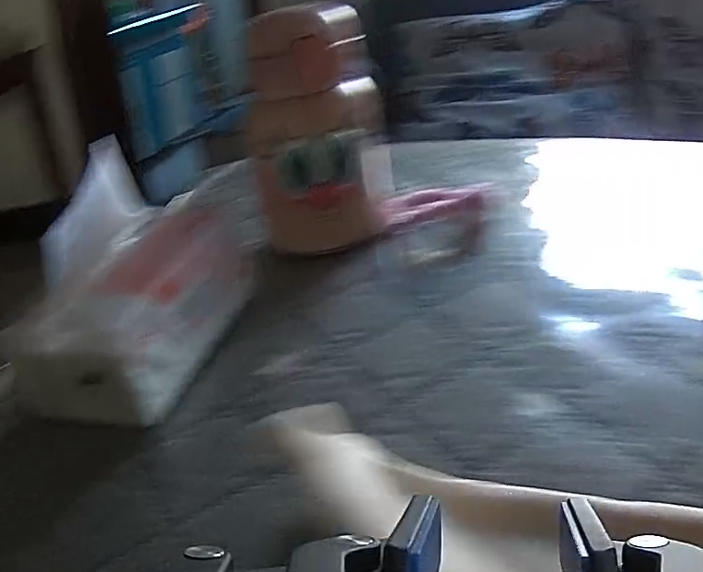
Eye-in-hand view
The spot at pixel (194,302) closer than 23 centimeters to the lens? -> No.
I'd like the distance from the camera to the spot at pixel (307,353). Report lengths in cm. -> It's 32.7 centimeters away.
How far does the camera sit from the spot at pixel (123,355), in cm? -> I'd say 29.4 centimeters.
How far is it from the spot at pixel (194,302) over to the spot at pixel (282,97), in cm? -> Looks like 13.7 centimeters.
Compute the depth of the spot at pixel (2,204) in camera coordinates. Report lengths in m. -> Close to 2.768 meters.
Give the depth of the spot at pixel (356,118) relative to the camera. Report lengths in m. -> Its depth is about 0.413 meters.
